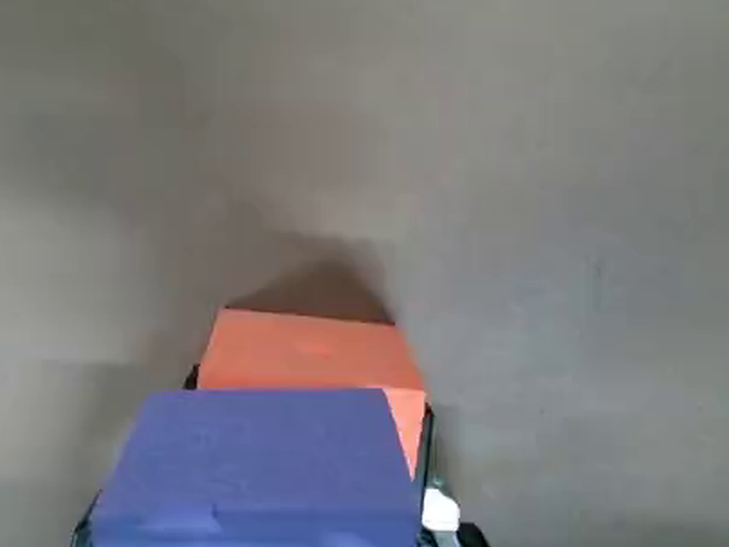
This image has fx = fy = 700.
**Question:** How far off is the point at x=603, y=533 from whoever took this picture? Reply in plain English.
**Answer:** Looking through the camera, the point at x=603, y=533 is about 0.272 m away.

**Question:** What's the depth to the point at x=159, y=217? Reply in plain English.
**Answer:** The camera sees the point at x=159, y=217 at a depth of 0.231 m.

**Question:** Let me know the depth of the point at x=47, y=360. Reply in plain English.
**Answer:** The estimated depth of the point at x=47, y=360 from the camera is 0.239 m.

**Question:** How much distance separates the camera from the point at x=150, y=174? Reply in plain English.
**Answer:** The range from the camera to the point at x=150, y=174 is 0.227 m.

**Question:** How far is the point at x=47, y=360 to the point at x=286, y=305? Reply in plain English.
**Answer:** The point at x=47, y=360 and the point at x=286, y=305 are 0.087 m apart.

